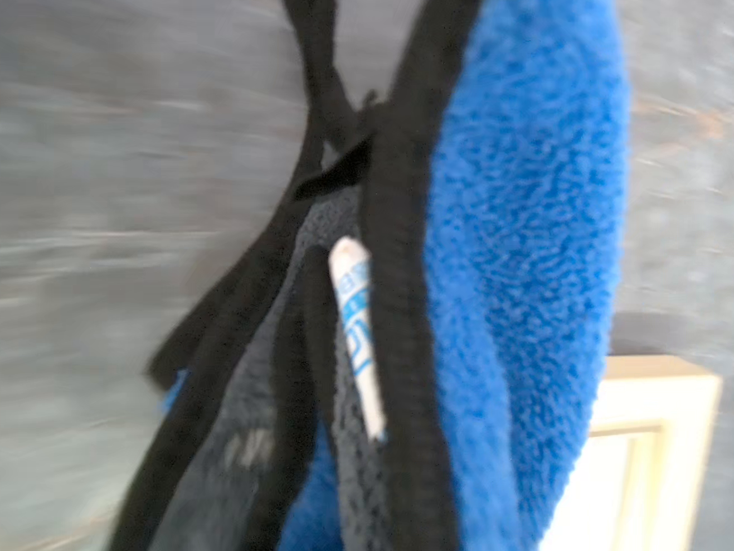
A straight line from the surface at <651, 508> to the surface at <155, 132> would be 8 in long.
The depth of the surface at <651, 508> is 5 in.
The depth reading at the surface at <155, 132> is 4 in.
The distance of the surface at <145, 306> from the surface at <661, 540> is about 7 in.
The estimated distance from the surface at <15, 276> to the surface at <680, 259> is 8 in.
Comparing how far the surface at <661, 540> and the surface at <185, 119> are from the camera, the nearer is the surface at <185, 119>.
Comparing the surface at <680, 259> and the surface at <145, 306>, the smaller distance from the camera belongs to the surface at <145, 306>.
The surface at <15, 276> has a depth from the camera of 4 in.
